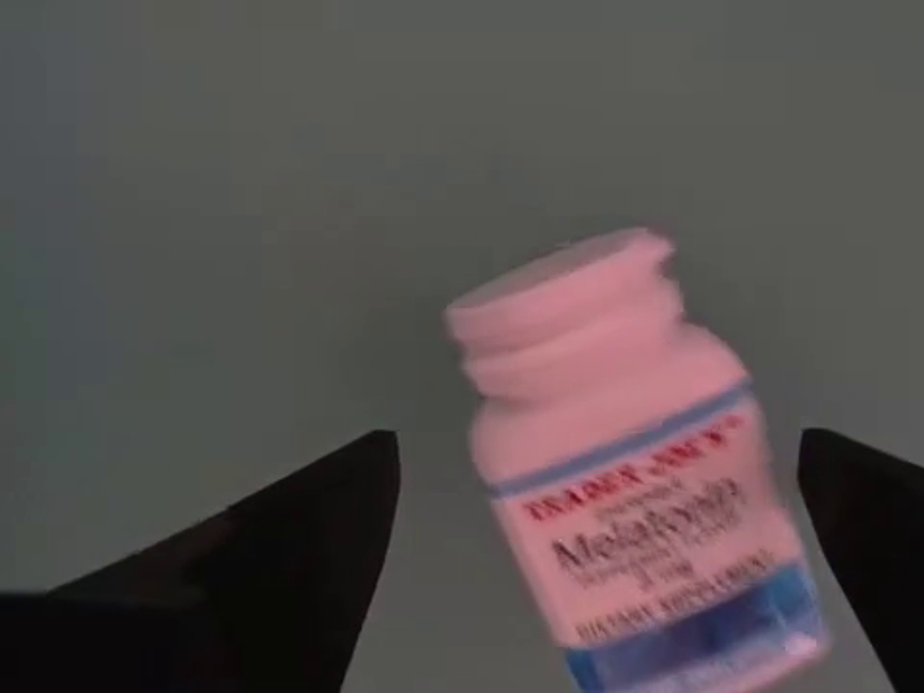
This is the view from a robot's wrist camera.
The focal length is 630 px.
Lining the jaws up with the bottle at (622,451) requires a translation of 0.002 m right and 0.010 m up.
